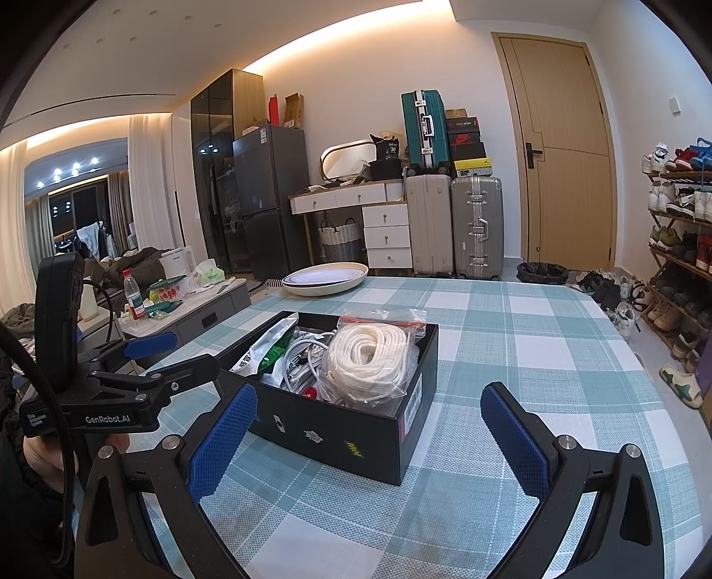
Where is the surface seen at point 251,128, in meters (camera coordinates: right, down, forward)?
(-1.086, -1.645, 1.935)

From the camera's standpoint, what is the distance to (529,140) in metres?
1.589

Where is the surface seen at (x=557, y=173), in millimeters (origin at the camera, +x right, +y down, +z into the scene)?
(1505, -1086, 1608)

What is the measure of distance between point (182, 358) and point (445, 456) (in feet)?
1.316

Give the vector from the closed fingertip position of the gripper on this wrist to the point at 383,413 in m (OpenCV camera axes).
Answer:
(0.008, 0.029, 0.033)

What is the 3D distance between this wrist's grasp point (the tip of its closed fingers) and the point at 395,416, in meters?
0.027

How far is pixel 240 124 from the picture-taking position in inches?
78.69

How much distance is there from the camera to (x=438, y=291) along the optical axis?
514 mm

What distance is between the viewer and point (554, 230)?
1.816m

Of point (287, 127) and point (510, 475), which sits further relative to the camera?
point (287, 127)

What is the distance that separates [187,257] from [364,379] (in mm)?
1454

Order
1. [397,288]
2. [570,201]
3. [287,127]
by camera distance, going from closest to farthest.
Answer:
[397,288]
[570,201]
[287,127]

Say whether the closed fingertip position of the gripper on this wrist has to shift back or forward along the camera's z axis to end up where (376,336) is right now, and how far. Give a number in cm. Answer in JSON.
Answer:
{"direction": "forward", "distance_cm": 7.3}

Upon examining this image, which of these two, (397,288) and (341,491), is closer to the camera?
(341,491)

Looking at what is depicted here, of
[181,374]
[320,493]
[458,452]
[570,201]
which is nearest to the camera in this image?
[181,374]

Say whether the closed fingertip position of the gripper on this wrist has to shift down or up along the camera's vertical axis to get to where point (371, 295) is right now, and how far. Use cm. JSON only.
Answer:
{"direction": "up", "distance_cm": 6.3}

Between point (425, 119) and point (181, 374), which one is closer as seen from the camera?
point (181, 374)

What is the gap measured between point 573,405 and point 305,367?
26.1 centimetres

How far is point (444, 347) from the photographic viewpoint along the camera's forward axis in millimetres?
334

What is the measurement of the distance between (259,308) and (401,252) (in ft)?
5.058

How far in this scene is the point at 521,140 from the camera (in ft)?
5.300

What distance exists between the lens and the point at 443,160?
1599mm

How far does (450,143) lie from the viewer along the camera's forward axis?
5.250 ft

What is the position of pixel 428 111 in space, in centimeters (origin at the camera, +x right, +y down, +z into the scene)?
(39.8, -132.6, 146.3)

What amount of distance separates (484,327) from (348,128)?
7.857ft

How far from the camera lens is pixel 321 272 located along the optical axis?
677 millimetres

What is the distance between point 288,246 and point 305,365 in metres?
2.205
